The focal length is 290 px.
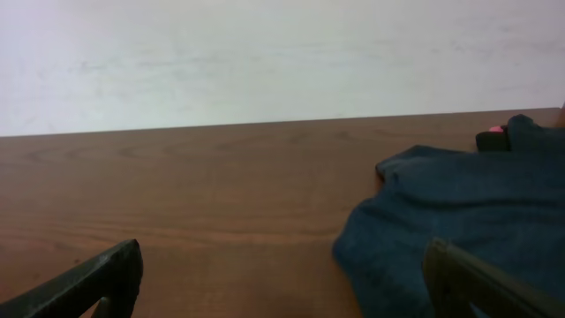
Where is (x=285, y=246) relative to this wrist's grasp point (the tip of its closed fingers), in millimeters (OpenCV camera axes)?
(7, 65, 226)

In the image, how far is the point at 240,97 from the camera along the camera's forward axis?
0.595m

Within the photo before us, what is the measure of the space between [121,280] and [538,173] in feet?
1.206

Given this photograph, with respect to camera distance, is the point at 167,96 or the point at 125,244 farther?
the point at 167,96

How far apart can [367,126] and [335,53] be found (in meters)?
0.155

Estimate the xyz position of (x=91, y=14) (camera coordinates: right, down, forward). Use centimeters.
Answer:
(-35.2, -26.8, 53.0)

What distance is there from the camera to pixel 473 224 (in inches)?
10.64

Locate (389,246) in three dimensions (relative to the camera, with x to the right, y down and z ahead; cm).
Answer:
(11.0, 8.9, 28.5)

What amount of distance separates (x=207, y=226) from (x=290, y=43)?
0.368 m

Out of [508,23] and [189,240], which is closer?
[189,240]

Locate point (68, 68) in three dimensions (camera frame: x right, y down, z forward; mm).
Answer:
(-433, -183, 581)

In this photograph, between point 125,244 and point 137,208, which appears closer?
point 125,244

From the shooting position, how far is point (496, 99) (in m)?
0.574

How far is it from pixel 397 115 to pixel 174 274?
51.4 centimetres

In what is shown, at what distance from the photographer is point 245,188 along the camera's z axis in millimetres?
422

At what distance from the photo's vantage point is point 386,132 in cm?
54.3

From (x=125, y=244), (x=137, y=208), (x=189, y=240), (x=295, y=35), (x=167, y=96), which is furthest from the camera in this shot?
(x=167, y=96)

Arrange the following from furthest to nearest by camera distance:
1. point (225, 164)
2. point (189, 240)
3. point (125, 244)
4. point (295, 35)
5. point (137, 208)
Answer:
point (295, 35) > point (225, 164) > point (137, 208) > point (189, 240) > point (125, 244)

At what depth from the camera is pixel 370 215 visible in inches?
11.76

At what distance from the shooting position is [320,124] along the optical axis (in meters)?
0.589

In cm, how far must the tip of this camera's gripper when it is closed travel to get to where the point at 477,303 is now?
5.5

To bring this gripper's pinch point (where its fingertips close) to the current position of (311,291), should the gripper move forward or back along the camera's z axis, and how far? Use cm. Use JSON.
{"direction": "forward", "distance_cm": 17.6}

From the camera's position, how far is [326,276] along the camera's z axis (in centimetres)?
28.3

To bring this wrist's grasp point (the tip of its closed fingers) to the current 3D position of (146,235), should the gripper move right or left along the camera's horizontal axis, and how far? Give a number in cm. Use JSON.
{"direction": "left", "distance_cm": 16.5}

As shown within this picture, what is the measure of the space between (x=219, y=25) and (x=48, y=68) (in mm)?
374

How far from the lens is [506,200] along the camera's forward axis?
0.271 meters

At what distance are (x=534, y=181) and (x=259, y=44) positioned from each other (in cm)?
45.7
